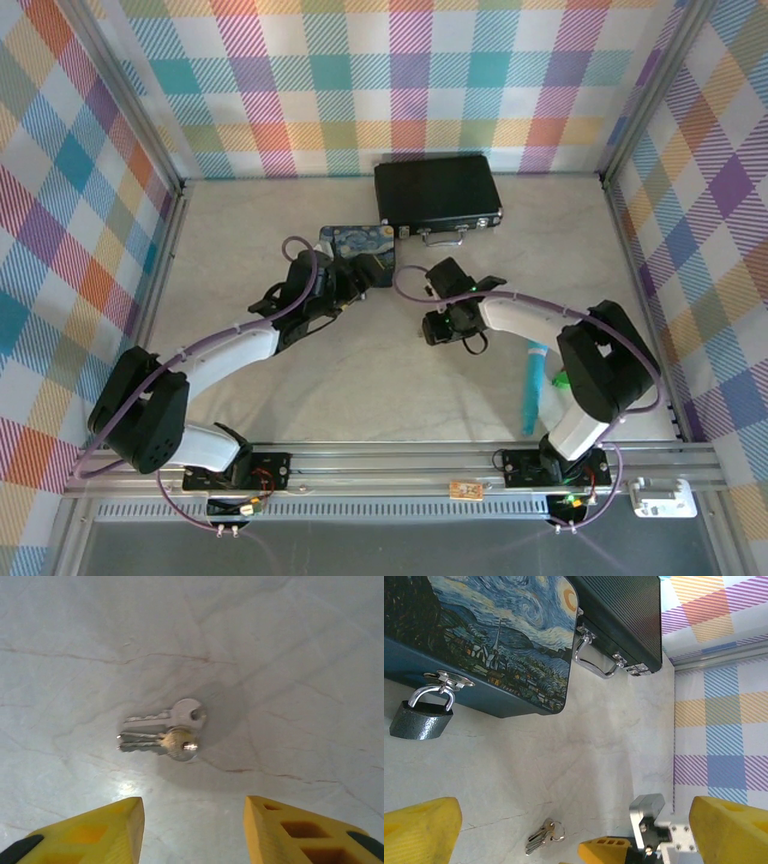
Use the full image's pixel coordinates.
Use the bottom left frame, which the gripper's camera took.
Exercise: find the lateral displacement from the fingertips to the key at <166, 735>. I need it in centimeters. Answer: 1.2 to the left
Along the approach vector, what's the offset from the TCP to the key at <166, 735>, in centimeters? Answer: 3.0
